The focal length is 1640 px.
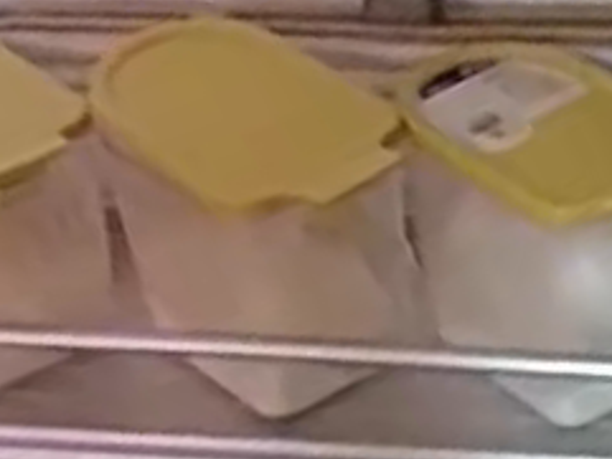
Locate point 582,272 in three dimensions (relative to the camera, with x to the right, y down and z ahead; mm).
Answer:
(82, 13, 482)

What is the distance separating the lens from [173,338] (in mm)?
479

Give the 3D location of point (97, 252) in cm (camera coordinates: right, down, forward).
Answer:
(-6.7, 0.7, 54.3)

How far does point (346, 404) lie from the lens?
50.3 centimetres

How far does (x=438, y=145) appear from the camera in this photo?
18.65 inches

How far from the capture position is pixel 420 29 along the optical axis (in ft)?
1.736

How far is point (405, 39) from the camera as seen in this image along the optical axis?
0.530 metres

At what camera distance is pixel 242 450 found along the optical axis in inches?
19.33

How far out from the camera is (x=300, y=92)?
48.9 centimetres

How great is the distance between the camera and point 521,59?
1.646 ft

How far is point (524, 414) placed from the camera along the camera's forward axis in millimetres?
488

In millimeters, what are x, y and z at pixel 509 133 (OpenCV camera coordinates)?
(59, -28, 471)
